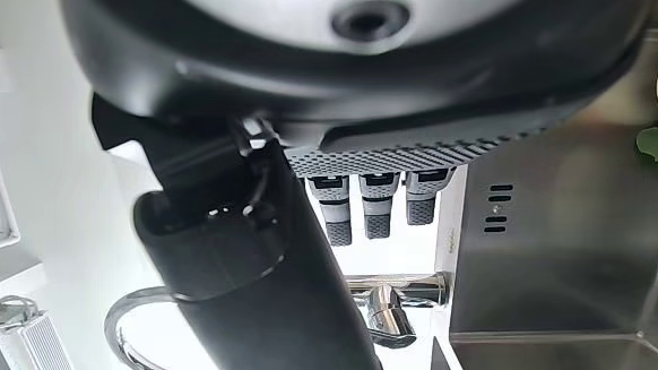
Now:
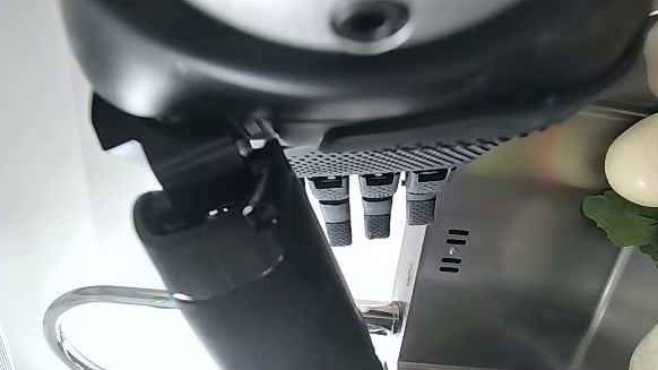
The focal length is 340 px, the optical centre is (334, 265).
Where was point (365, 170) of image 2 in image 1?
on the gripper
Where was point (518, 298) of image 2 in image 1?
[573, 253]
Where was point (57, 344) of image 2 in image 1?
[118, 347]
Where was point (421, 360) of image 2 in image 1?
[474, 329]
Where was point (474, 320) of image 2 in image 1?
[526, 283]
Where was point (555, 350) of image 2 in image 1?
[620, 305]
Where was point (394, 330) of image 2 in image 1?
[441, 302]
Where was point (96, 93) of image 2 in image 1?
on the gripper
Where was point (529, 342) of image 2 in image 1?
[590, 300]
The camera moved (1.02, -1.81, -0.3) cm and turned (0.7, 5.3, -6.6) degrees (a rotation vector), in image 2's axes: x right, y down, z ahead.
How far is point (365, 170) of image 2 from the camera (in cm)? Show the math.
Match in image 1: it moves with the camera, so can't triangulate
Depth ≈ 9.9 cm
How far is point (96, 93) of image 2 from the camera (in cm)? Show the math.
Match in image 1: it moves with the camera, so can't triangulate
Depth ≈ 5.1 cm
